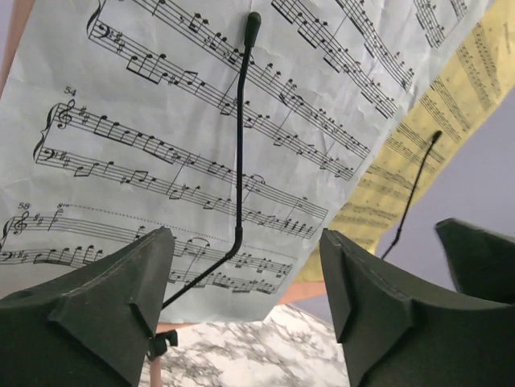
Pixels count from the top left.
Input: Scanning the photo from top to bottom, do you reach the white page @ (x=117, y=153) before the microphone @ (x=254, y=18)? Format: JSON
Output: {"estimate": "no"}
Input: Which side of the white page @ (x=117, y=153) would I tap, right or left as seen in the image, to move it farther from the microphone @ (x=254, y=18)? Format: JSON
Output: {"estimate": "right"}
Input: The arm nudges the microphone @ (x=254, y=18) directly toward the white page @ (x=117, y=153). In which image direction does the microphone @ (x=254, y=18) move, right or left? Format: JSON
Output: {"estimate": "left"}
